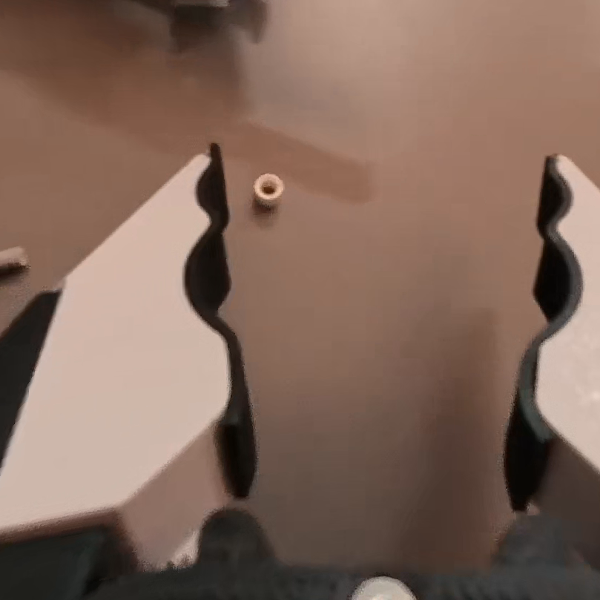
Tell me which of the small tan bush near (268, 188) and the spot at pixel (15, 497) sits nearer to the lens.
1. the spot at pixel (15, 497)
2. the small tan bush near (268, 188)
1. the spot at pixel (15, 497)
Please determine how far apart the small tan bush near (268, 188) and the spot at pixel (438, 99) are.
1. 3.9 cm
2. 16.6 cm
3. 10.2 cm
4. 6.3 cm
4. 6.3 cm
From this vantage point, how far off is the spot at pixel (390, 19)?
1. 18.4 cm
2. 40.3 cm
1. 18.4 cm
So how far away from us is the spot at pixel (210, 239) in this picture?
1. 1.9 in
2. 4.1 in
2. 4.1 in
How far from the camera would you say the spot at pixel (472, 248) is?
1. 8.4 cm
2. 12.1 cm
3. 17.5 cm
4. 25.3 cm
3. 17.5 cm
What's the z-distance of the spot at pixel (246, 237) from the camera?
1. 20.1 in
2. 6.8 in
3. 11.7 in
2. 6.8 in
